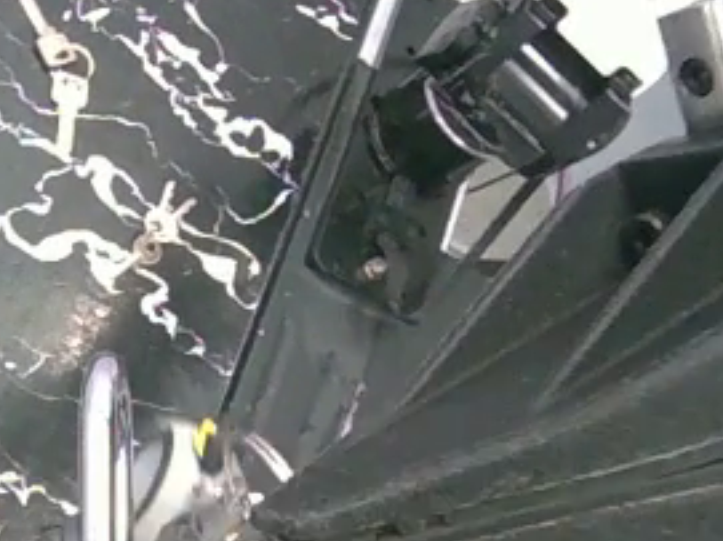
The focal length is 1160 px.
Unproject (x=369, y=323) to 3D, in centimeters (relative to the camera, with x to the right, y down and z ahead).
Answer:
(0.2, 2.9, 61.6)

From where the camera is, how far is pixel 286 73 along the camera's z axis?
0.629 metres

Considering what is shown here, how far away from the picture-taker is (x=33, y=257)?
53.5cm

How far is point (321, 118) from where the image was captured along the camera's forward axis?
63.3 centimetres

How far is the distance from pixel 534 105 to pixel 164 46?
188 mm

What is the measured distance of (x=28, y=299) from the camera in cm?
52.7

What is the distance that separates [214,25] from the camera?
2.036 ft

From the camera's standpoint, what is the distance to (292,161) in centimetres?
61.6

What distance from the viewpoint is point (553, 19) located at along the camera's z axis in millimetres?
537

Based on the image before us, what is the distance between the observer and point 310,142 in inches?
24.65

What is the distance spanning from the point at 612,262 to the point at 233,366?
41.1 cm

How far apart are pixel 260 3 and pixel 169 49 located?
0.065m

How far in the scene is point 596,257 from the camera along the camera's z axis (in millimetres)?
169

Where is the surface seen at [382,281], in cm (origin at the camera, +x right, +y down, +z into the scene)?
(0.9, 0.7, 62.3)

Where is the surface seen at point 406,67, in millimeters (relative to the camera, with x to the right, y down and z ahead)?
(19, -100, 611)

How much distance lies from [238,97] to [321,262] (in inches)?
3.78
